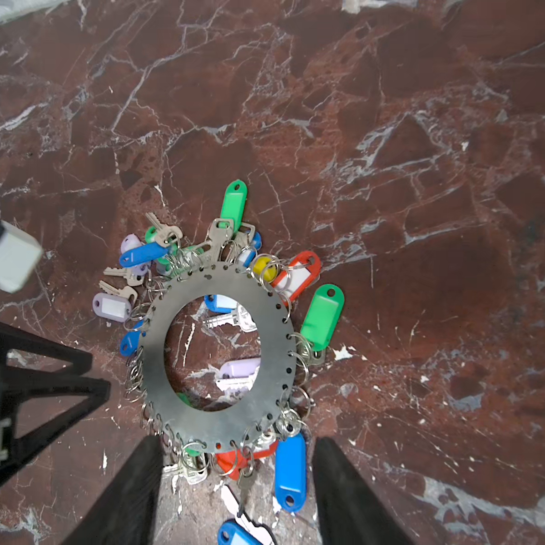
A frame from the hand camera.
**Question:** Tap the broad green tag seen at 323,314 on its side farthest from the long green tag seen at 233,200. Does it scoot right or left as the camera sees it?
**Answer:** Left.

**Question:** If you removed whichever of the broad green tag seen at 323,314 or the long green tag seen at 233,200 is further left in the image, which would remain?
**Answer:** The broad green tag.

